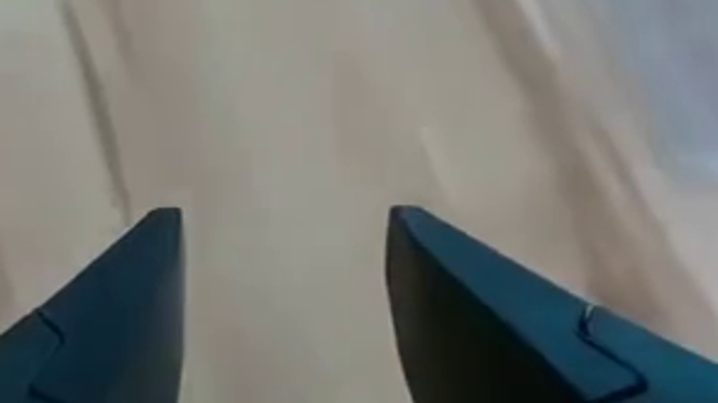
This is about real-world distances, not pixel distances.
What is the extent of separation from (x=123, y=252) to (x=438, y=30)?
17.3 cm

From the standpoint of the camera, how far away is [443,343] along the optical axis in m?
0.09

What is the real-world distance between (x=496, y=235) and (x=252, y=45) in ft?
0.28

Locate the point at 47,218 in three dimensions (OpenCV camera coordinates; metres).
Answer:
(-0.081, 0.005, 0.201)

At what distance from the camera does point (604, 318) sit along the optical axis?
0.08 metres

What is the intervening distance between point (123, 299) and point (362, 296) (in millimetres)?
140

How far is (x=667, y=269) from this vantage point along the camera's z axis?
0.23 meters

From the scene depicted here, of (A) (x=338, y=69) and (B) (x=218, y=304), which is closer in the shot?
(B) (x=218, y=304)

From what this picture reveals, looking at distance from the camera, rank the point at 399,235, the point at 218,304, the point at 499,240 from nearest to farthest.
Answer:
1. the point at 399,235
2. the point at 218,304
3. the point at 499,240

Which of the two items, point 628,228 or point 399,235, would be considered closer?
point 399,235

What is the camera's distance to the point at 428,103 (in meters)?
0.23

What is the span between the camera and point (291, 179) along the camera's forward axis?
0.22 m

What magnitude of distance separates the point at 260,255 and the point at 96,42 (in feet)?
0.25

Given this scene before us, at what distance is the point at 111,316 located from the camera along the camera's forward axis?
7.2cm

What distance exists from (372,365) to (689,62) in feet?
0.45

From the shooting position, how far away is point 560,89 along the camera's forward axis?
245 mm

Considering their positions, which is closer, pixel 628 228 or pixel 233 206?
pixel 233 206

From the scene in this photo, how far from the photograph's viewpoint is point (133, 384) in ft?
0.23

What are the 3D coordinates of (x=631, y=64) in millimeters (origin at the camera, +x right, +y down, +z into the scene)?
(81, -42, 252)

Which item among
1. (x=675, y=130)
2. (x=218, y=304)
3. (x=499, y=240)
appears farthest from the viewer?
(x=675, y=130)

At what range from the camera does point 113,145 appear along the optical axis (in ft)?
0.69

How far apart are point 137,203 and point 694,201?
0.510 ft

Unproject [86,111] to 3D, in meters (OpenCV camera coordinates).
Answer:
(-0.075, -0.025, 0.212)
